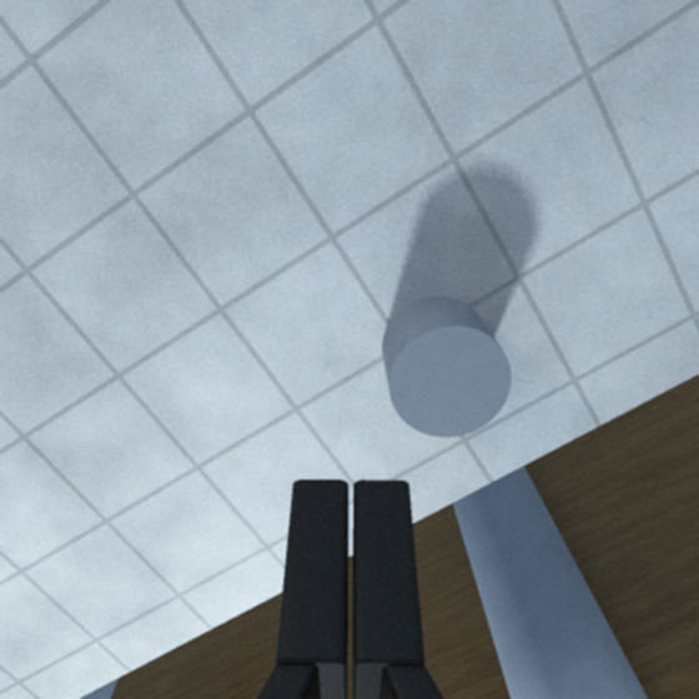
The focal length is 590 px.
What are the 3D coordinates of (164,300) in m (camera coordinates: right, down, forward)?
(-0.057, -0.015, 0.182)

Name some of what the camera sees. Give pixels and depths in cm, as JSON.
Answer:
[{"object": "cylinder", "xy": [444, 367], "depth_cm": 16.1}]

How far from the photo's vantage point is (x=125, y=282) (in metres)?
0.179

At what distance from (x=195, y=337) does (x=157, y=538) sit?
3.20 inches

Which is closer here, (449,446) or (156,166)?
(156,166)

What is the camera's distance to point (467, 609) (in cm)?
60.1

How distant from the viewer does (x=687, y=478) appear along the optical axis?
0.581m

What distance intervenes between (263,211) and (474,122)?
0.213 feet

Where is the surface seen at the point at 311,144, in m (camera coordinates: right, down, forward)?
(-0.011, -0.058, 0.165)

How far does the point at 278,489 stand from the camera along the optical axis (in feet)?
0.682

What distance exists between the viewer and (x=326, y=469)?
0.205 m

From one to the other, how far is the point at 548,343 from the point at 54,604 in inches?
8.15

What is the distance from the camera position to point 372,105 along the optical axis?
0.162m

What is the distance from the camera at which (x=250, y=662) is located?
0.722m

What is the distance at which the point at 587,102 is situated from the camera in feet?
0.534

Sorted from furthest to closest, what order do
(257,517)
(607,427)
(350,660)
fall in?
1. (607,427)
2. (350,660)
3. (257,517)

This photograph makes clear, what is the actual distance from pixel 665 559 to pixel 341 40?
1.761ft

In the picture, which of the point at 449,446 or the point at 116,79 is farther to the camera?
the point at 449,446
